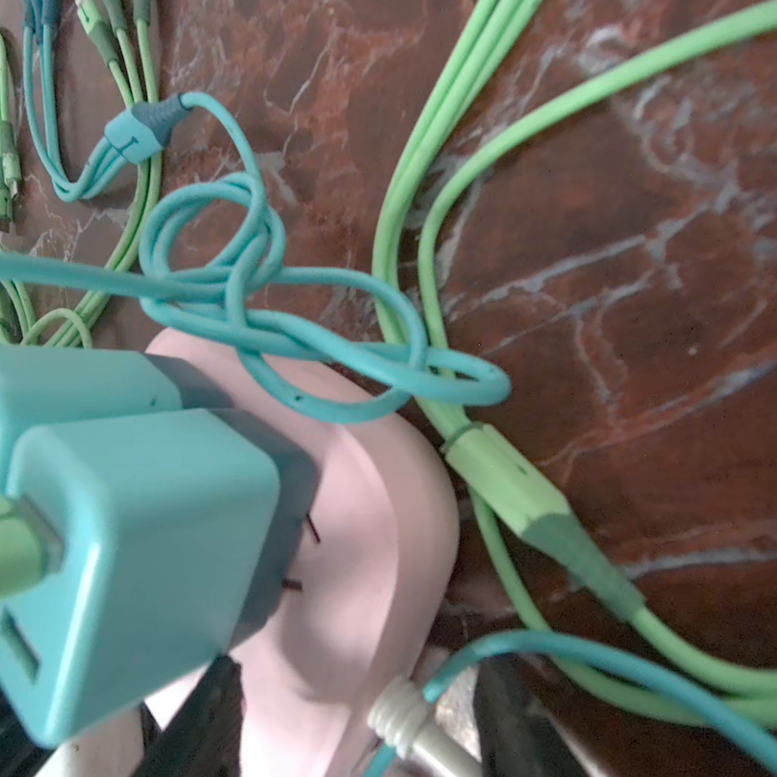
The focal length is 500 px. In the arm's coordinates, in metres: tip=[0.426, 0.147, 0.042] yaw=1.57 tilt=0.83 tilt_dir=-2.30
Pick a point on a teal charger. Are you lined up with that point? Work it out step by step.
Teal charger: pixel (171, 500)
Spot straight below the gripper: (349, 677)
Gap right in the picture ≈ -0.004 m
Gap up in the picture ≈ 0.035 m
Picture right, in the arm's axes = (cos(yaw), sin(yaw)) = (cos(1.57), sin(1.57)) = (0.001, 1.000)
Picture up, in the arm's axes = (-sin(yaw), cos(yaw)) = (-1.000, 0.001)
Move = gap right × picture right + gap up × picture up = -0.004 × (0.001, 1.000) + 0.035 × (-1.000, 0.001) = (-0.035, -0.004) m
Goal = tip + move = (0.426, 0.147) + (-0.035, -0.004) = (0.391, 0.143) m
Length of the move = √((-0.035)² + (-0.004)²) = 0.035 m
Lined up (within 0.02 m)? 0.035 ≥ 0.02, so no
